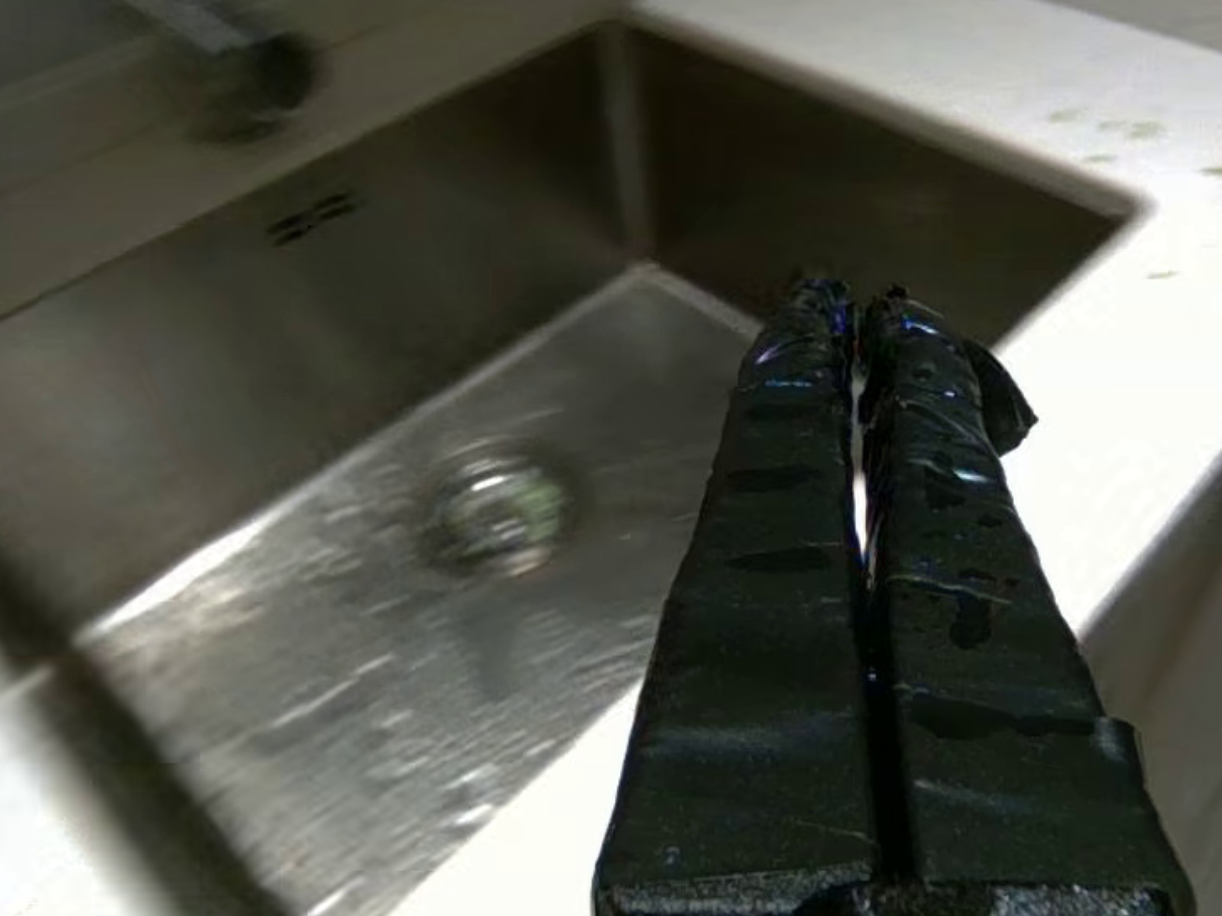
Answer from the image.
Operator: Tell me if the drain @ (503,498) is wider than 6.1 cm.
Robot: Yes.
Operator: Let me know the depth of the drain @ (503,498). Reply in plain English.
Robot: The z-distance from the camera to the drain @ (503,498) is 0.716 m.
